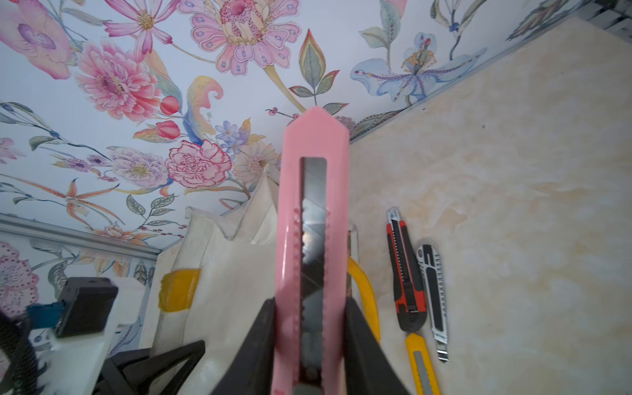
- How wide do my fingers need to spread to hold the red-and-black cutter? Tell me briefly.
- The physical width of the red-and-black cutter comes out to 3.6 cm.
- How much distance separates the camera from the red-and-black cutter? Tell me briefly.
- Seen from the camera, the red-and-black cutter lies at a depth of 31.6 cm.
